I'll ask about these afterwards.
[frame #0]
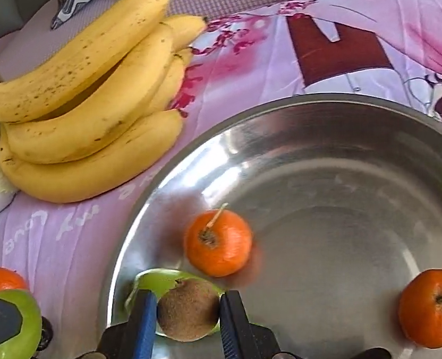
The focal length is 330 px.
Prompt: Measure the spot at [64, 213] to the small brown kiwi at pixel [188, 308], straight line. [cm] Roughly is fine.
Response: 18

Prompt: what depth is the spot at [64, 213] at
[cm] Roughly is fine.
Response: 25

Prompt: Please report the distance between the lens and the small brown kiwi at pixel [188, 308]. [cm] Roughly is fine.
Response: 11

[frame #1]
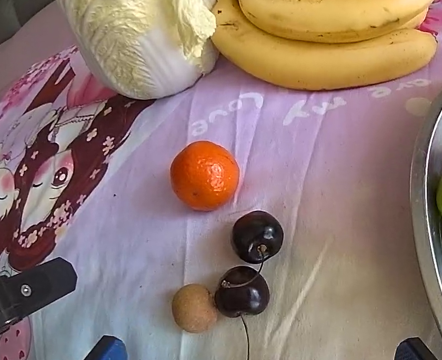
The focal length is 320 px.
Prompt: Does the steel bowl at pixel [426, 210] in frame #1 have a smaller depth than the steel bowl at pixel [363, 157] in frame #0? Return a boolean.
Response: true

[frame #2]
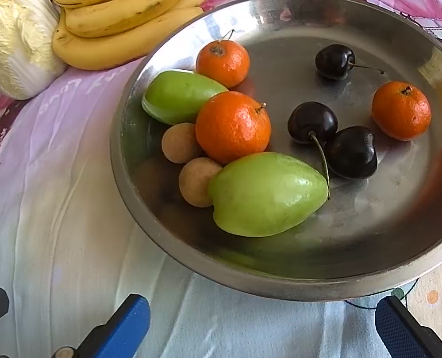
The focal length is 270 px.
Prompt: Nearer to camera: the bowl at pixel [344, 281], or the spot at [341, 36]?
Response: bowl at pixel [344, 281]

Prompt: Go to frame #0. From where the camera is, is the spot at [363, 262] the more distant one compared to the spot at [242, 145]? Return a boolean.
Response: false

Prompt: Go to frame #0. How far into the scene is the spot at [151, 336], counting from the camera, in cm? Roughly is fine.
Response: 9

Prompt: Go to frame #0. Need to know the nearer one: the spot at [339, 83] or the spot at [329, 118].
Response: spot at [329, 118]

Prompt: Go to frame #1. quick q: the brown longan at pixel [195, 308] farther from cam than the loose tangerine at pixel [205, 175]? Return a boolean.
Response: false

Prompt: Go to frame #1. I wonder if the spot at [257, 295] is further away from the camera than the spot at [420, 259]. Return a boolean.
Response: true

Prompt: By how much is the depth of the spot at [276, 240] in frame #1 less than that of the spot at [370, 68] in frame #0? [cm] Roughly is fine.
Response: 7

